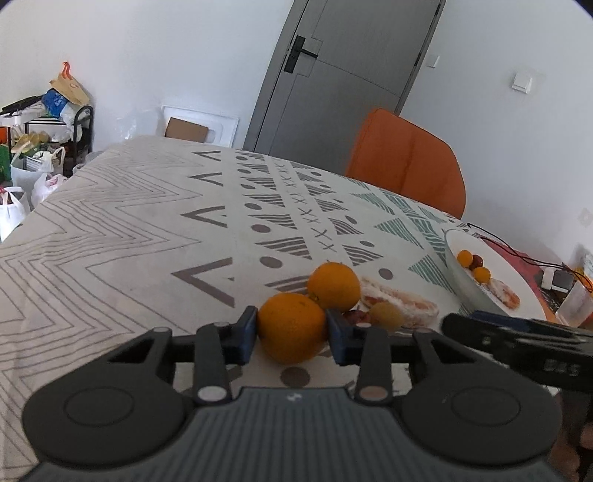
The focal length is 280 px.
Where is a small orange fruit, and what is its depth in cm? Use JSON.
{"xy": [291, 322], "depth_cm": 12.8}
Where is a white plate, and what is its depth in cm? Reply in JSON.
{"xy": [472, 293], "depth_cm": 25.4}
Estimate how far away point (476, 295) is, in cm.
24.8
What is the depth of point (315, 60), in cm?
129.0
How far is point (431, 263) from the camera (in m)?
0.324
